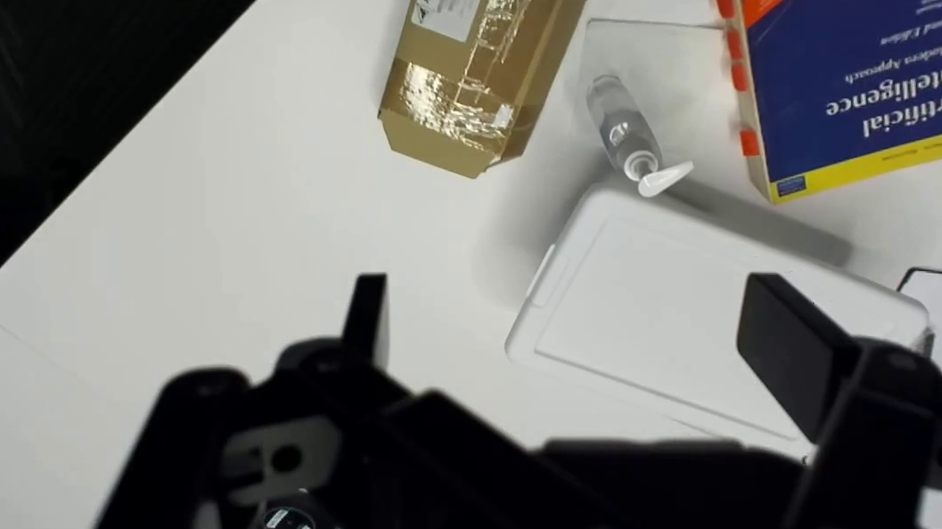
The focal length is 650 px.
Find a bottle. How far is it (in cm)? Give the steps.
Location: (630, 142)
Edges: (608, 155), (646, 122)
Size in the image = √((646 − 608)² + (155 − 122)²) = 50 px
True size ≈ 4.0 cm
Distance from the camera = focal length × true size / size in the image = 650 × 4.0 / 50 = 52.0 cm
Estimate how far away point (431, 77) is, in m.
0.580
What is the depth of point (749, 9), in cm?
54.3
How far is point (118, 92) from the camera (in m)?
1.481
